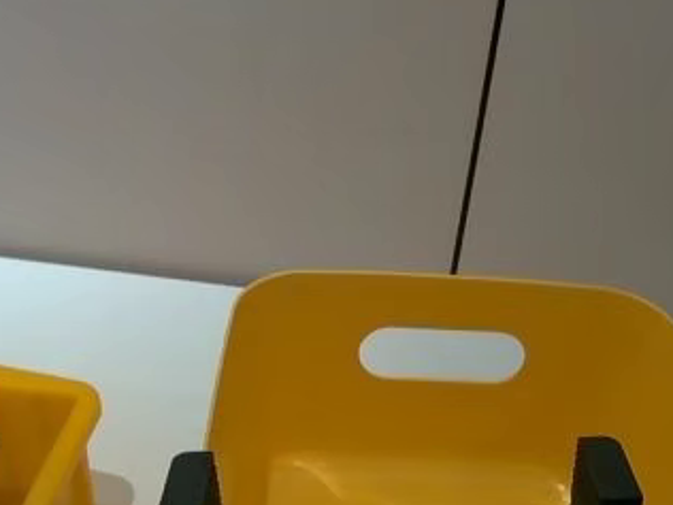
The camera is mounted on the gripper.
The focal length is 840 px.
How far away from the viewer does pixel (622, 493) sit? The depth of pixel (622, 493) is 160mm.
How far away from the viewer does pixel (629, 111) sit? The depth of pixel (629, 111) is 465mm.
How far away from the viewer does pixel (627, 320) sit? The depth of pixel (627, 320) is 387mm.
How far away from the viewer does pixel (150, 30) sit? The depth of pixel (150, 30) is 478mm.
How far away from the viewer does pixel (239, 122) sit? The depth of pixel (239, 122) is 502mm.
How far away from the viewer does pixel (448, 58) sit? The depth of pixel (448, 58) is 464mm.
How far does the camera sit from pixel (580, 220)? The photo places pixel (580, 220) at a depth of 509mm.
Estimate the true distance between pixel (150, 30) and pixel (580, 220). The direct distance between pixel (150, 30) and pixel (580, 220) works out to 271mm.
